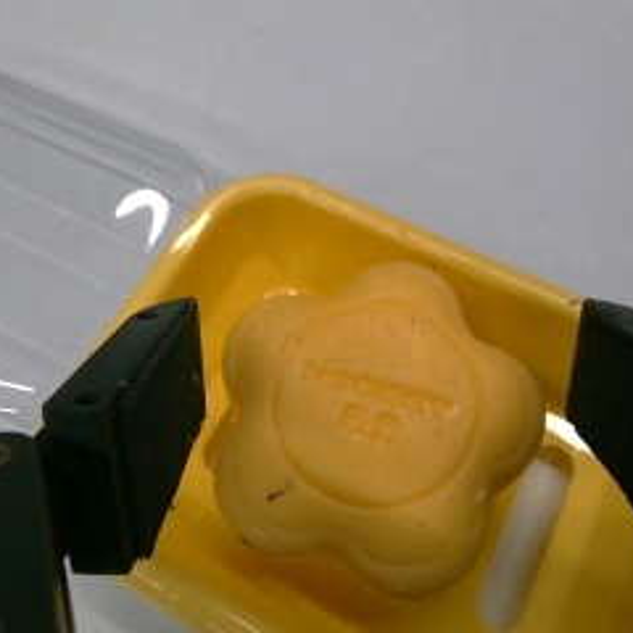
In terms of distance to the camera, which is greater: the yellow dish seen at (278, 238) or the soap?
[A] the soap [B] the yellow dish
B
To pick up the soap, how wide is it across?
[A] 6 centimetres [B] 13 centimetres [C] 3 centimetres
A
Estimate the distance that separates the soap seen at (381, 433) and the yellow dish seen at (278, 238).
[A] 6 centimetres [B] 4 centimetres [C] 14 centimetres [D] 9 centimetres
A
